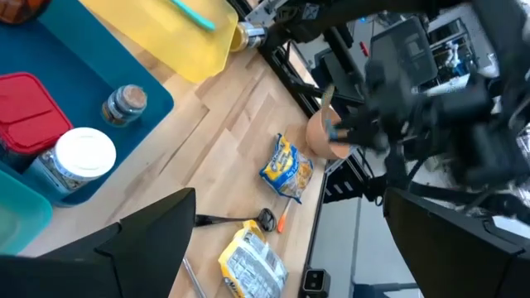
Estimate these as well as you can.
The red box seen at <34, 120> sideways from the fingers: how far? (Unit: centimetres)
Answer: Left 21 centimetres.
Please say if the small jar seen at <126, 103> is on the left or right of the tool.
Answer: Left.
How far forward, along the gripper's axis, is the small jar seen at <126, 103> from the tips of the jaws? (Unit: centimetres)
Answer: 22 centimetres.
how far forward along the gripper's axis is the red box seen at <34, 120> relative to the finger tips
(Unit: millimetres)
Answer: 125 millimetres.
